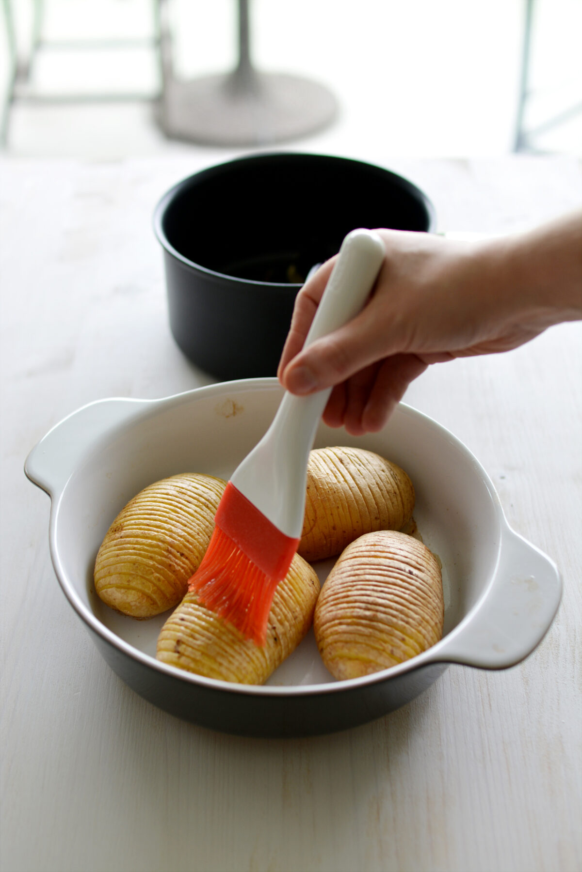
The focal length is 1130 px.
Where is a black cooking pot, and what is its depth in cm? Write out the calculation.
Location: (264, 248)
Edge pixels: (172, 321), (379, 166)
Apparent size = √((379 - 172)² + (321 - 166)²) = 259 px
True size ≈ 18.6 cm
Depth = focal length · true size / apparent size = 1130 · 18.6 / 259 = 81.2 cm
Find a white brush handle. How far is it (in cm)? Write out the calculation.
Location: (306, 412)
Edge pixels: (265, 514), (366, 232)
Apparent size = √((366 - 265)² + (514 - 232)²) = 300 px
True size ≈ 14.7 cm
Depth = focal length · true size / apparent size = 1130 · 14.7 / 300 = 55.4 cm
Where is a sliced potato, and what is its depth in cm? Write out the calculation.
Location: (230, 645)
Edge pixels: (163, 662), (315, 602)
Apparent size = √((315 - 163)² + (662 - 602)²) = 163 px
True size ≈ 7.9 cm
Depth = focal length · true size / apparent size = 1130 · 7.9 / 163 = 54.8 cm
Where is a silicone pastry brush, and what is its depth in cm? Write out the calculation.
Location: (279, 470)
Edge pixels: (227, 620), (363, 229)
Apparent size = √((363 - 227)² + (620 - 229)²) = 414 px
True size ≈ 20.3 cm
Depth = focal length · true size / apparent size = 1130 · 20.3 / 414 = 55.4 cm
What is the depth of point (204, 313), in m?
0.70
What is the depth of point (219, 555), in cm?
57.4
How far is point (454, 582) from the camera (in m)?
0.61
